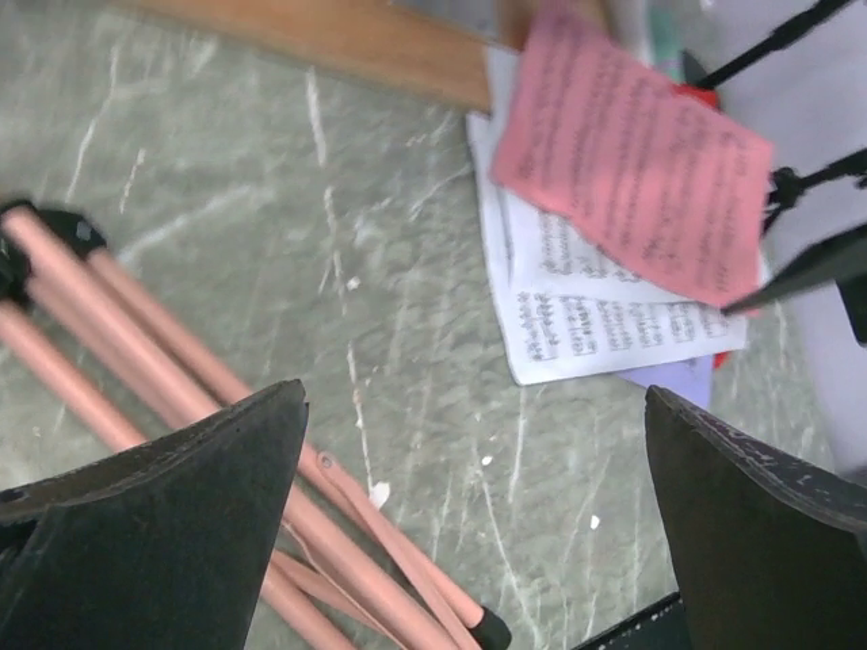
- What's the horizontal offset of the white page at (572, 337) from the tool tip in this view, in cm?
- Right 6cm.
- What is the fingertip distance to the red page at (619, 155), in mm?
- 438mm.
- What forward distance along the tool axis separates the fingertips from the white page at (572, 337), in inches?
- 8in.
